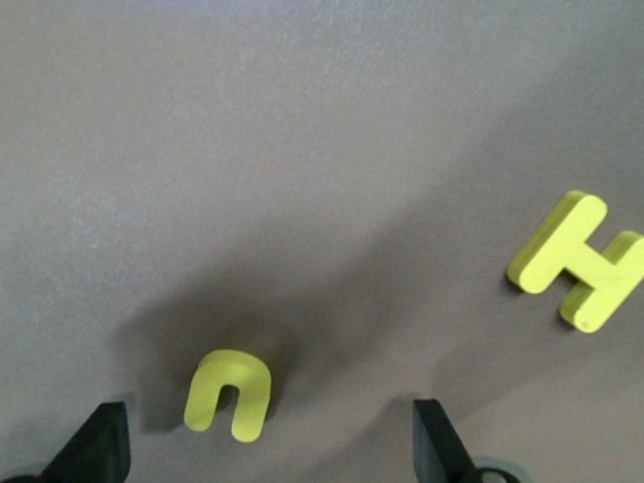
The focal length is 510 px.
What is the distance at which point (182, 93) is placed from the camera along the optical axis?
13.7cm

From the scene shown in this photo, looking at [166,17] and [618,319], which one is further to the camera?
[618,319]

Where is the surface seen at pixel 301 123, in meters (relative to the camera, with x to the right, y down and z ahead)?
(-0.006, -0.033, 0.140)

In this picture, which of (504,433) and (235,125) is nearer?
(235,125)

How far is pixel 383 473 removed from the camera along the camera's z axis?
16.6 centimetres

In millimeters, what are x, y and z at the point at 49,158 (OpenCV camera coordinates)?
(-77, -23, 140)

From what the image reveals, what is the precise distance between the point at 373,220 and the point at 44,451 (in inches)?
5.01

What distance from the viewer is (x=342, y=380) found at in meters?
0.158

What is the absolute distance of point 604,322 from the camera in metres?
0.156

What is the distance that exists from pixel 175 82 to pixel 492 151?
3.52 inches

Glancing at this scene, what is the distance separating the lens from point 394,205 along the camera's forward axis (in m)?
0.146

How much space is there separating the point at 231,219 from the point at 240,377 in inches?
1.81

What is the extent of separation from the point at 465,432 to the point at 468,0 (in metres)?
0.127

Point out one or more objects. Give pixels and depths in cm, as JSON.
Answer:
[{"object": "small yellow lowercase letter", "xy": [255, 400], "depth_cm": 15.0}]

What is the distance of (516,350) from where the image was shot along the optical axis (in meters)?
0.158

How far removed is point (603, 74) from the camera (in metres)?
0.140

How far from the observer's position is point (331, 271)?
0.150 meters
